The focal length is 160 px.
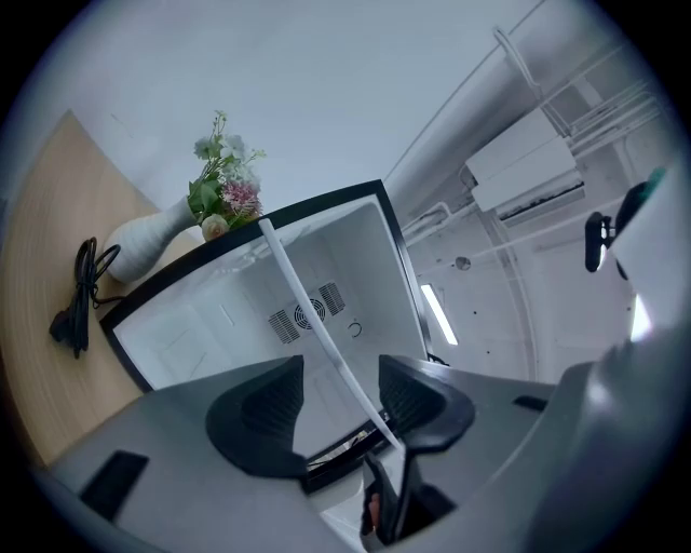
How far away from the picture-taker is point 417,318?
291mm

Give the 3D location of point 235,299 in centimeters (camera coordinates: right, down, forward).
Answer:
(-25.6, 5.6, 34.0)

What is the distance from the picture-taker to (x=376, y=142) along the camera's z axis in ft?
2.526

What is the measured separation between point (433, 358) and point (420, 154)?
4.920ft

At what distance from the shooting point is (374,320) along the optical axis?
1.425 ft

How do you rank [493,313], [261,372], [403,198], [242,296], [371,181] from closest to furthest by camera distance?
[261,372], [371,181], [242,296], [403,198], [493,313]

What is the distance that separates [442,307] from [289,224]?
2.844m

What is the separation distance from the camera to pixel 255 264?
35.1cm

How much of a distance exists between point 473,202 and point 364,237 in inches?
70.72

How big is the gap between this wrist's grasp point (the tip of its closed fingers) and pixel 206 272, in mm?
182

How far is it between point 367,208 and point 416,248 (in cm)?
344.8

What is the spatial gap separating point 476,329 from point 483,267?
150.0 cm

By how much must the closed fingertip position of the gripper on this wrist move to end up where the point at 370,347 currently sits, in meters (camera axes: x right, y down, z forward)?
(0.067, 0.152, 0.335)

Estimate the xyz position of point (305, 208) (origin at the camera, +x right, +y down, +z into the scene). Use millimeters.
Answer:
(-49, -83, 190)

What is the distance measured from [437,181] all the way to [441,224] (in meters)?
0.648

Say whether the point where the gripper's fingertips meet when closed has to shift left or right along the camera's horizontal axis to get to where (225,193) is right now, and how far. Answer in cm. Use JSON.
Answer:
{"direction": "left", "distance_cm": 18.3}

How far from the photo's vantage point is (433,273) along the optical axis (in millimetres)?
3262

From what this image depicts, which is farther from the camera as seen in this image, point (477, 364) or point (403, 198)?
point (477, 364)

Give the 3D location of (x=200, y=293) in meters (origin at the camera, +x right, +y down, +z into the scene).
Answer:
(-0.317, 0.038, 0.289)

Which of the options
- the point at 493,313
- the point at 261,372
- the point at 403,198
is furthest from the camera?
the point at 493,313

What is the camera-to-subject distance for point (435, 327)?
3891mm

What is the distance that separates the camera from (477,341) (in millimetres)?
2873

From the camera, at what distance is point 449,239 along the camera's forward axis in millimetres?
2510

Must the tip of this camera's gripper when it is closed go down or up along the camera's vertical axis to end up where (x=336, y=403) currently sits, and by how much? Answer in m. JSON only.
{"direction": "down", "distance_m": 0.240}

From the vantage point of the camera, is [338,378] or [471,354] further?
[471,354]

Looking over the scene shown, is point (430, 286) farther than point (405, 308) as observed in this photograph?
Yes

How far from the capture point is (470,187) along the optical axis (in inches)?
54.28
